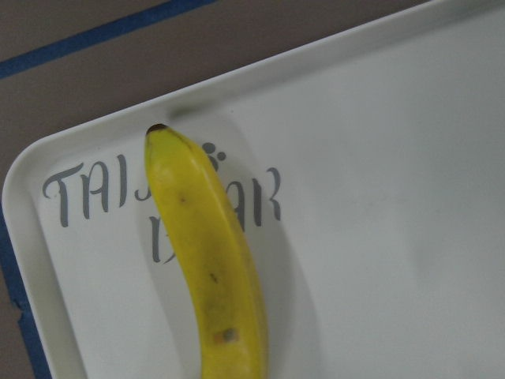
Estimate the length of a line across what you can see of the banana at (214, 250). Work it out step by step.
Physical span: about 3.3 cm
Endpoints: (178, 260), (245, 242)
Span in the image = sqrt((245 - 178)^2 + (260 - 242)^2) = 69 px
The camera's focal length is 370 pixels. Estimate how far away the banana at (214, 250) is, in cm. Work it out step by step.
Depth = focal length * physical span / span in the image = 370 * 3.3 / 69 = 17.7 cm
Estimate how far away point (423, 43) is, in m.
0.21
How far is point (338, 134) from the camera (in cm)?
20.6
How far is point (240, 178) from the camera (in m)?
0.21
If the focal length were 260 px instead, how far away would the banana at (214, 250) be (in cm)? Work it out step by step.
Depth = focal length * physical span / span in the image = 260 * 3.3 / 69 = 12.4 cm
